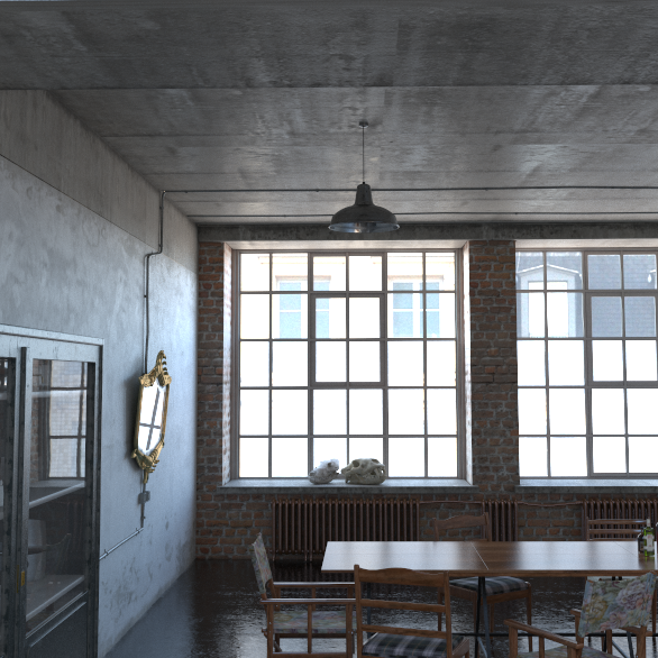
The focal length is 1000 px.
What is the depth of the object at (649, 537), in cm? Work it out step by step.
Edge pixels: (649, 518), (649, 556)
Real size ≈ 25.1 cm
Size in pixels = 556 − 518 = 38 px
Depth = focal length × real size ÷ size in pixels = 1000 × 25.1 ÷ 38 = 660.5 cm
